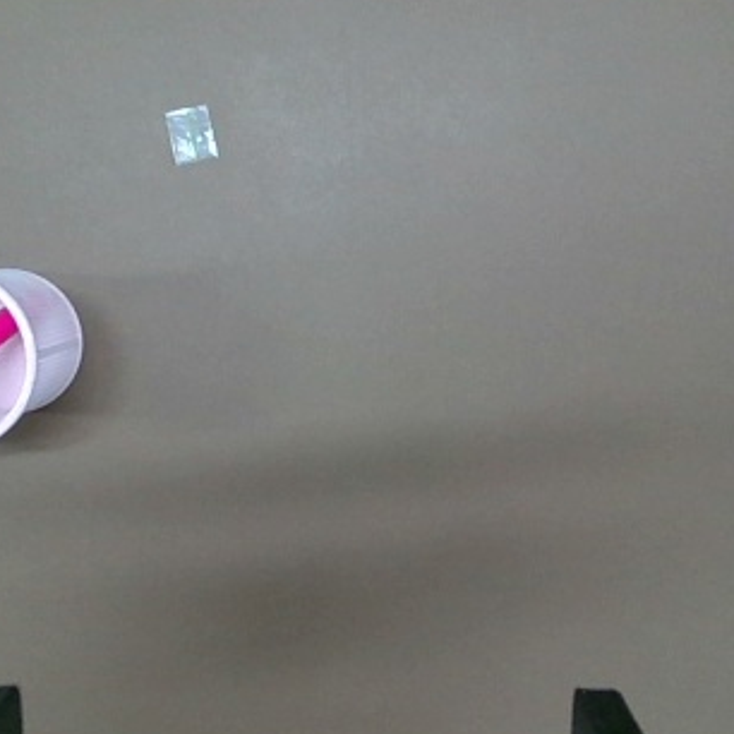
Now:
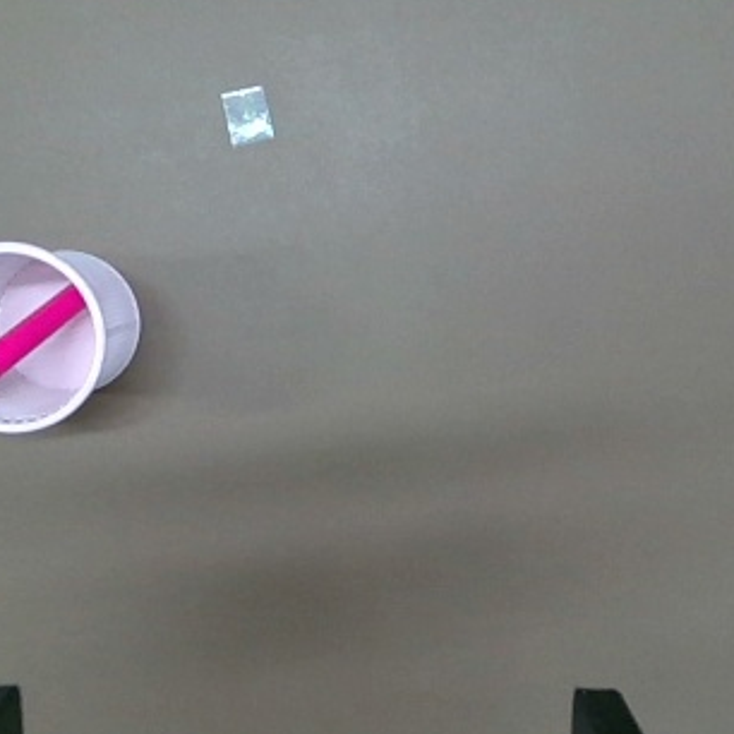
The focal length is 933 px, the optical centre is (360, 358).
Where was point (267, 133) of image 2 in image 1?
[211, 151]
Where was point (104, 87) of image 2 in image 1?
[46, 105]
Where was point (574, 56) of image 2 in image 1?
[520, 76]
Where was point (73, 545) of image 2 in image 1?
[14, 565]
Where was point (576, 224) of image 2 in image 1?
[522, 244]
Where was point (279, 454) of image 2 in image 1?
[222, 474]
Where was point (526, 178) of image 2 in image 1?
[472, 198]
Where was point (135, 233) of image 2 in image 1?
[77, 252]
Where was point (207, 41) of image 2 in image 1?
[150, 60]
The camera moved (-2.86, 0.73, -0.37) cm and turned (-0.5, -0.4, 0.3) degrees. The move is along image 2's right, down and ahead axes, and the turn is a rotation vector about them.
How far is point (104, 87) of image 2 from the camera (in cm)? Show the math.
Same point in image 1: (46, 105)
Lens distortion: small
Corrected for the turn = (46, 105) rotated by (0.5, 0.4, -0.3) degrees = (51, 98)
Shift in x = 51 - 104 = -53 px
Pixels from centre = 51 - 360 = -309 px
Depth = (focal length * move right - pixels from centre * move ahead) / shift = (933 * (-2.86) - (-309) * (-0.37)) / (-53) = (-2668.38 - 114.33) / (-53) = -2782.71 / (-53) = 52.5 cm
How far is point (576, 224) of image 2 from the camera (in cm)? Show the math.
Same point in image 1: (522, 244)
Lens distortion: small
Corrected for the turn = (522, 244) rotated by (0.5, 0.4, -0.3) degrees = (528, 235)
Shift in x = 528 - 576 = -48 px
Pixels from centre = 528 - 360 = 168 px
Depth = (focal length * move right - pixels from centre * move ahead) / shift = (933 * (-2.86) - 168 * (-0.37)) / (-48) = (-2668.38 - (-62.16)) / (-48) = -2606.22 / (-48) = 54.3 cm
